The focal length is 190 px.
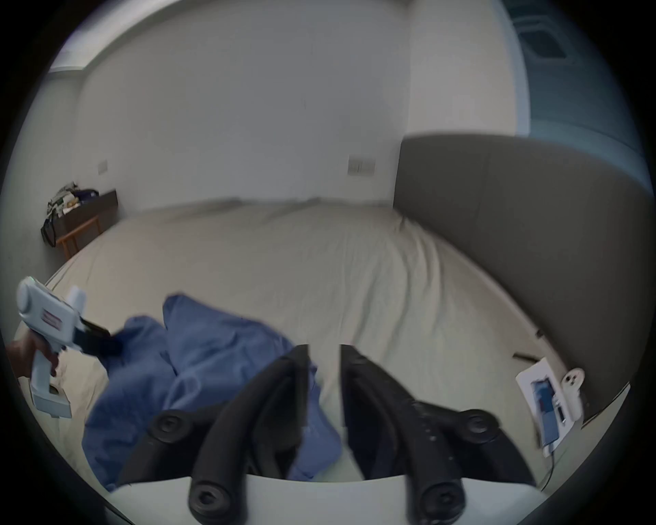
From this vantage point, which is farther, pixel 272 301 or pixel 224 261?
pixel 224 261

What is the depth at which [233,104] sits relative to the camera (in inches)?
32.29

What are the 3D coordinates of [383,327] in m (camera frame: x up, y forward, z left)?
(-0.120, 0.339, -0.102)

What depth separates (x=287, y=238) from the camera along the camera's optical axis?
64.9cm

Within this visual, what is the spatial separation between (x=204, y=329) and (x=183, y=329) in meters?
0.04

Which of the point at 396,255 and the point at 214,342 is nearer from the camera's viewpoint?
the point at 214,342

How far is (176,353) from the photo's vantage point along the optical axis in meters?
0.23

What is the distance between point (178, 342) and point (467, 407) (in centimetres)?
47.5

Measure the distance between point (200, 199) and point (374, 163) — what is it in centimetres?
119.2

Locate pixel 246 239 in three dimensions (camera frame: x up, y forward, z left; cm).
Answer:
(8.0, 62.4, 27.9)

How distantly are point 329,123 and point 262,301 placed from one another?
1107 millimetres

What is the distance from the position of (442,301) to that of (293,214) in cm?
72.0

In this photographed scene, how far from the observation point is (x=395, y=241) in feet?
2.28

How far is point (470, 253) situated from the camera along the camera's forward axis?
579 mm

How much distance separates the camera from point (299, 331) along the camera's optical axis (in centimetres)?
32.3

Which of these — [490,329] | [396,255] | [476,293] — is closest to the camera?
[490,329]

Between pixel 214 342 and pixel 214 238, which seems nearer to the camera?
pixel 214 342

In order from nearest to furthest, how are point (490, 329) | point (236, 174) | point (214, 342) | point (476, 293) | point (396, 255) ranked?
point (214, 342) → point (490, 329) → point (476, 293) → point (396, 255) → point (236, 174)

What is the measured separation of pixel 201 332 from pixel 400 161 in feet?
4.20

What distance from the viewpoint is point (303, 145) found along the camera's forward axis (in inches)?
40.55

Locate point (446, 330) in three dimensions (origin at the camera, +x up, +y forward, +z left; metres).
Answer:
(-0.136, 0.330, -0.238)

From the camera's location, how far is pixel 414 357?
0.923ft

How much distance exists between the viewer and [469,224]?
577mm
